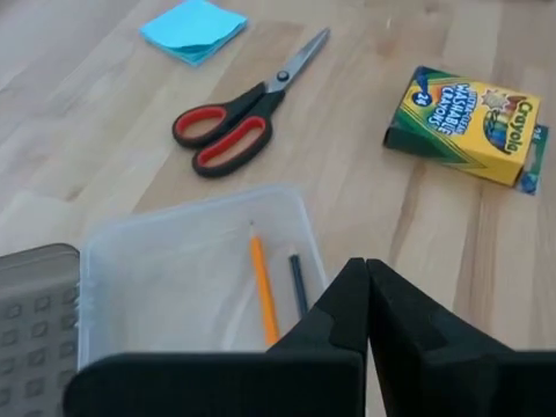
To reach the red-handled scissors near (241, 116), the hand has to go left.
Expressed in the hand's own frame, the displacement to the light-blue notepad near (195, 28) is 0.147 m left, 0.100 m up and 0.309 m forward.
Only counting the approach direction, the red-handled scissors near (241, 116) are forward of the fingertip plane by 0.224 m.
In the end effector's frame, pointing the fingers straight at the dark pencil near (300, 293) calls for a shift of 0.031 m left and 0.072 m down.
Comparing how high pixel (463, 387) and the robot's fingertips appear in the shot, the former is lower.
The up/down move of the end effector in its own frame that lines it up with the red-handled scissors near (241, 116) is 0.024 m up.
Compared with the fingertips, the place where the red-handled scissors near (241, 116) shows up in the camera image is higher.
